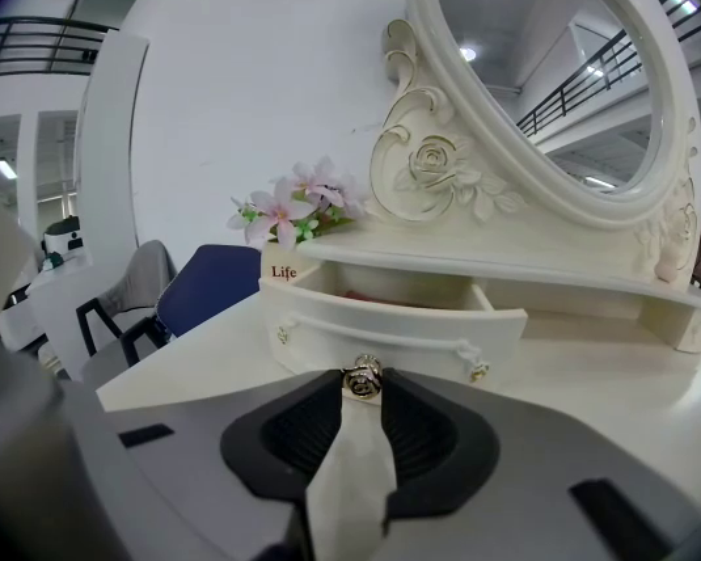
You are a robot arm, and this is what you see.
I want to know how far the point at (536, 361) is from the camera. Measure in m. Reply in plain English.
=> The camera is 0.144 m from the point at (536, 361).
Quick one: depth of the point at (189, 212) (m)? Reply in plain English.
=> It's roughly 0.477 m from the lens.
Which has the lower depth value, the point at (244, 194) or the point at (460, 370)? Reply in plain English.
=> It looks like the point at (460, 370) is nearer.
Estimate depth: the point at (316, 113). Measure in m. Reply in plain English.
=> It's roughly 0.280 m from the lens.
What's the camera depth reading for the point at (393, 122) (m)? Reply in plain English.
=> The depth is 0.217 m.
